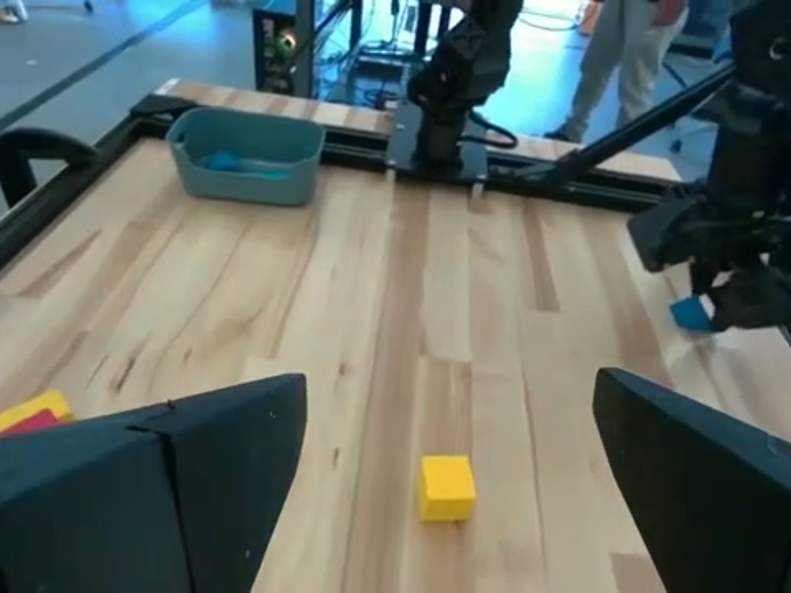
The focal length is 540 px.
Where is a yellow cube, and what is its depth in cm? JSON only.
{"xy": [445, 491], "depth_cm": 32.0}
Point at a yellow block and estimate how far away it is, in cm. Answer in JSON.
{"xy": [50, 401], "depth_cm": 34.2}
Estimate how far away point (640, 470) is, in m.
0.089
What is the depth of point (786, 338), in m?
0.529
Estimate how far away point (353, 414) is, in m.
0.388
